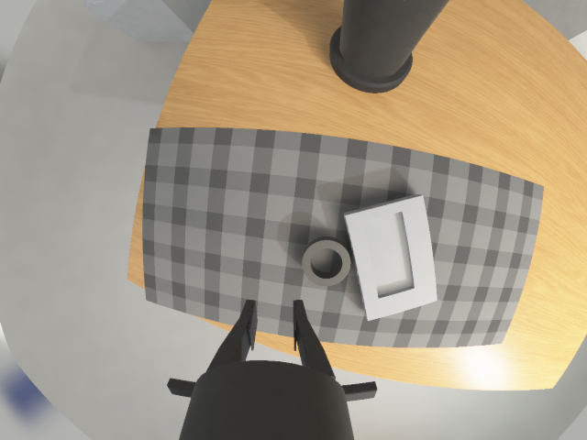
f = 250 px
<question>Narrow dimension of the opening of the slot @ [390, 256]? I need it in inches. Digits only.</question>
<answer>1.6</answer>
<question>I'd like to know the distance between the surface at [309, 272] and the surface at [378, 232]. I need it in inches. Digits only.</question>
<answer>3.2</answer>
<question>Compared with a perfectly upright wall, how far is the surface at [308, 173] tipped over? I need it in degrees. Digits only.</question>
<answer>90</answer>
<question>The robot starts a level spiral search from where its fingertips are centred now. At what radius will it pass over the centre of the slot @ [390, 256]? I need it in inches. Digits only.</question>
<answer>4.0</answer>
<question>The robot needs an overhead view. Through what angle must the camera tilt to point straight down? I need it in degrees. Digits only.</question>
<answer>10</answer>
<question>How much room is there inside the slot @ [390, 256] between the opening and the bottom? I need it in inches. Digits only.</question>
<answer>0.3</answer>
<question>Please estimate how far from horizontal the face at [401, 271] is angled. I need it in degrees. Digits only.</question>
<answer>0</answer>
